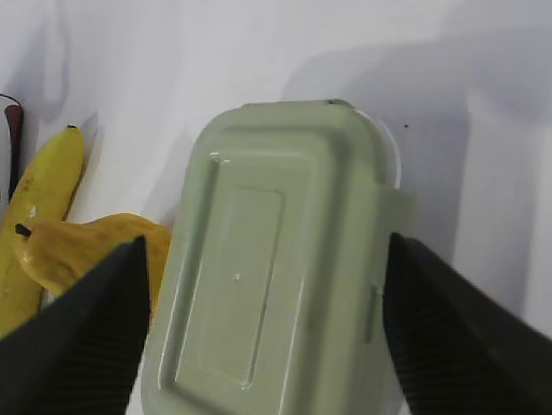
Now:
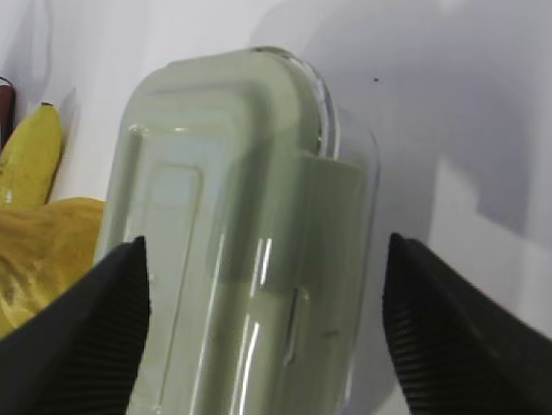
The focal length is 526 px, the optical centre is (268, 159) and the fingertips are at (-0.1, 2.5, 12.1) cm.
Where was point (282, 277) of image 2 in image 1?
[363, 277]
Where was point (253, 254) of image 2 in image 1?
[337, 260]
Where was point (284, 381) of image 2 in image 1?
[364, 357]
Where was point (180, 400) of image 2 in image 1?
[272, 376]
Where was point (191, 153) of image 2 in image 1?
[271, 179]
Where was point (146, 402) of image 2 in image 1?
[235, 379]
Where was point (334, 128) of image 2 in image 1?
[396, 165]
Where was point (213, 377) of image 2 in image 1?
[305, 356]
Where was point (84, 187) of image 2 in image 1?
[108, 204]
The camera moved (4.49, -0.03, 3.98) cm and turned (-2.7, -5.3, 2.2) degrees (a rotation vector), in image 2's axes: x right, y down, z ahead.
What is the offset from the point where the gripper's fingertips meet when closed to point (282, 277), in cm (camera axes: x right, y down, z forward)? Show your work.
Match in image 1: (363, 277)
Lens distortion: small
Corrected for the turn = (363, 277) rotated by (2.7, 5.3, -2.2) degrees = (417, 249)
Parallax in x = 417 − 282 = 135 px
Pixels from centre = 417 − 268 = 149 px
Depth = (focal length × move right − pixels from centre × move ahead) ÷ parallax = (526 × 4.49 − 149 × 3.98) ÷ 135 = (2361.74 − 593.02) ÷ 135 = 1768.72 ÷ 135 = 13.1 cm
Right of the camera = (x − centre x) × depth ÷ focal length = (282 − 268) × 13.1 ÷ 526 = 0.3 cm
Down from the camera = (y − centre y) × depth ÷ focal length = (277 − 159) × 13.1 ÷ 526 = 2.9 cm
Offset = (right, down, depth) − fingertips = (0.3, 2.9, 13.1) − (-0.1, 2.5, 12.1) = (0.4, 0.4, 1.0) cm
Between the fingers? maybe
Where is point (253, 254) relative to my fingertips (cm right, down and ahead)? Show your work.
Match in image 1: (337, 260)
Lens distortion: small
Corrected for the turn = (337, 260) rotated by (2.7, 5.3, -2.2) degrees = (390, 232)
Parallax in x = 390 − 253 = 137 px
Pixels from centre = 390 − 268 = 122 px
Depth = (focal length × move right − pixels from centre × move ahead) ÷ parallax = (526 × 4.49 − 122 × 3.98) ÷ 137 = (2361.74 − 485.56) ÷ 137 = 1876.18 ÷ 137 = 13.7 cm
Right of the camera = (x − centre x) × depth ÷ focal length = (253 − 268) × 13.7 ÷ 526 = -0.4 cm
Down from the camera = (y − centre y) × depth ÷ focal length = (254 − 159) × 13.7 ÷ 526 = 2.5 cm
Offset = (right, down, depth) − fingertips = (-0.4, 2.5, 13.7) − (-0.1, 2.5, 12.1) = (-0.3, 0.0, 1.6) cm
Between the fingers? maybe
